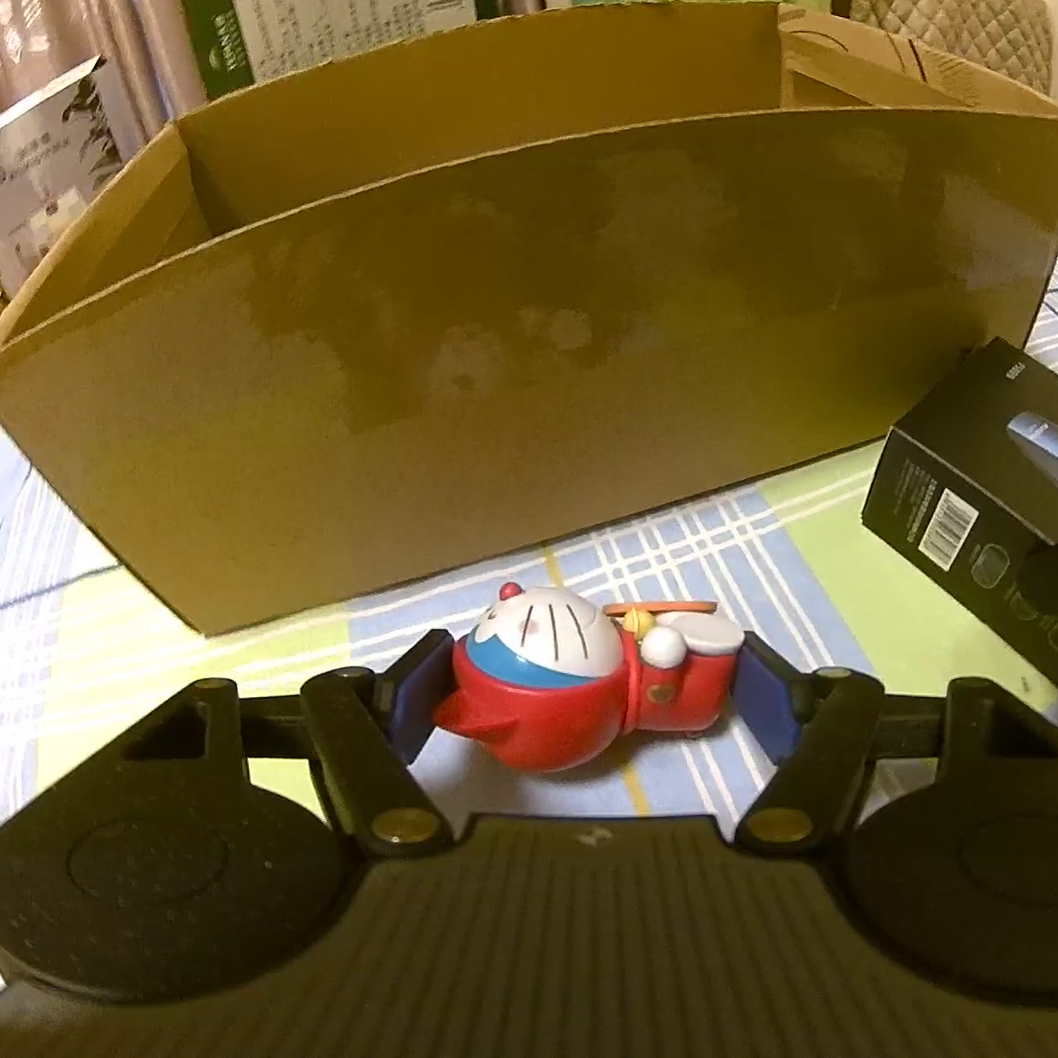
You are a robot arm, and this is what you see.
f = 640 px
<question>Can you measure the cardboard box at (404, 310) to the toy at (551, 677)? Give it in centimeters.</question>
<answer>8 centimeters</answer>
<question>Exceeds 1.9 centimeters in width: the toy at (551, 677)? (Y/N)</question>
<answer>Y</answer>
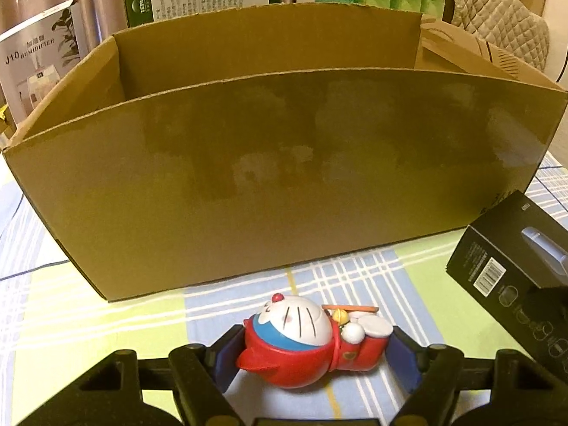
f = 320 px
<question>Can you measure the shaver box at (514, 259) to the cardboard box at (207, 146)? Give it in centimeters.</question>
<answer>17 centimeters</answer>
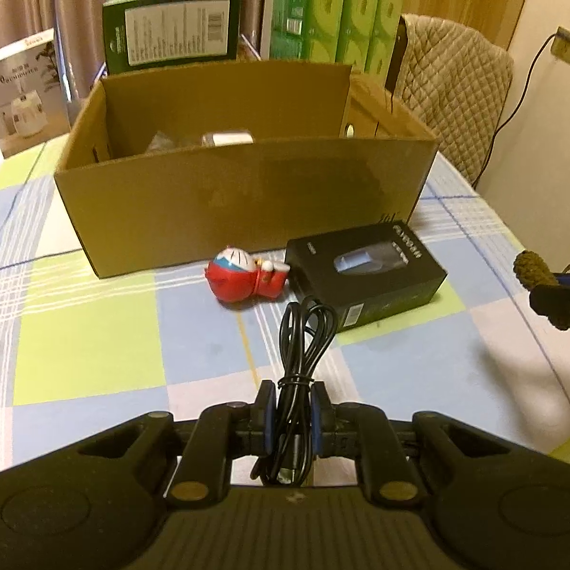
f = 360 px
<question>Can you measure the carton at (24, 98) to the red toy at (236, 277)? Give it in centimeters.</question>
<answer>48 centimeters</answer>
